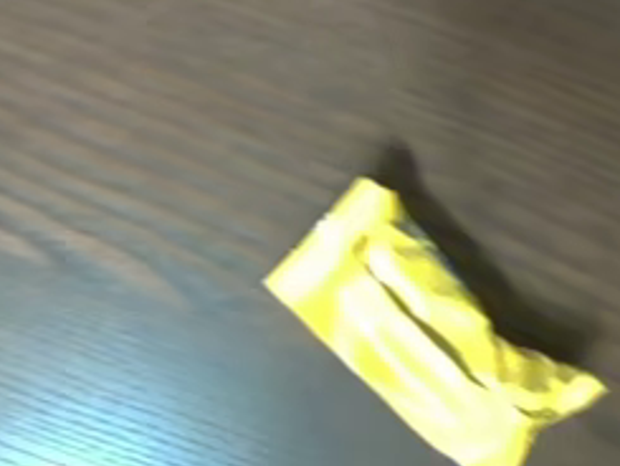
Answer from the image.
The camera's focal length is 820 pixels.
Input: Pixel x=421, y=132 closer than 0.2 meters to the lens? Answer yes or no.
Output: No.
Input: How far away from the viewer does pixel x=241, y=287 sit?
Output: Roughly 0.324 meters from the viewpoint.
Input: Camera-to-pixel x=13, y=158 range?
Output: 0.326 meters.
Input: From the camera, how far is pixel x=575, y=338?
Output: 0.321 meters from the camera.
